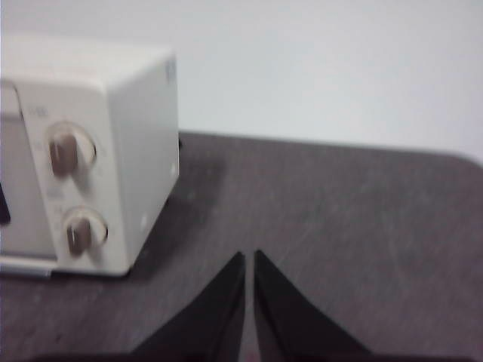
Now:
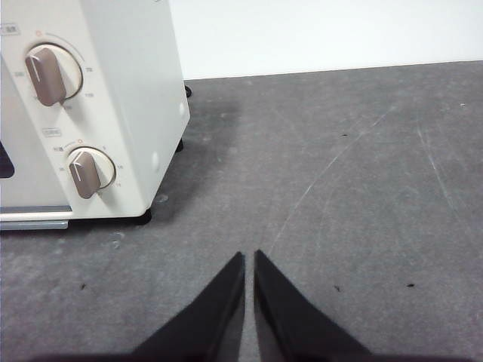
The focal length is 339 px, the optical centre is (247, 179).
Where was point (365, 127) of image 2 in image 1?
[337, 203]
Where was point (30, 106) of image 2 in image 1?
[41, 173]
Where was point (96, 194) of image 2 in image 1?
[84, 251]
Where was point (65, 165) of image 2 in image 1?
[61, 224]
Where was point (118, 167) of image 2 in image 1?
[110, 230]
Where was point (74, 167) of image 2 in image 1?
[71, 229]
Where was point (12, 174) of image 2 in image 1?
[7, 222]
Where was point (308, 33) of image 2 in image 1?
[295, 106]
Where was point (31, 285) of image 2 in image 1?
[8, 332]
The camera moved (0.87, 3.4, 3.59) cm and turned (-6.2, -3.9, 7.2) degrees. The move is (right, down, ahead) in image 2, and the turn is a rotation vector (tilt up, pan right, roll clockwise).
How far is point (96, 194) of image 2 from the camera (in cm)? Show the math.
In image 1: (84, 251)
Lens distortion: small
Corrected for the turn = (84, 251) rotated by (6.2, 3.9, -7.2) degrees = (122, 229)
Parallax in y = 229 − 194 = 35 px
Pixels from centre = 229 − 179 = 50 px
Depth = (focal length × move down − pixels from centre × move ahead) / parallax = (339 × 3.4 − 50 × 3.59) / 35 = (1152.6 − 179.5) / 35 = 973.1 / 35 = 27.8 cm
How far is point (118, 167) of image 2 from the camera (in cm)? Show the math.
In image 1: (110, 230)
Lens distortion: small
Corrected for the turn = (110, 230) rotated by (6.2, 3.9, -7.2) degrees = (143, 207)
Parallax in y = 207 − 167 = 40 px
Pixels from centre = 207 − 179 = 28 px
Depth = (focal length × move down − pixels from centre × move ahead) / parallax = (339 × 3.4 − 28 × 3.59) / 40 = (1152.6 − 100.52) / 40 = 1052.08 / 40 = 26.3 cm
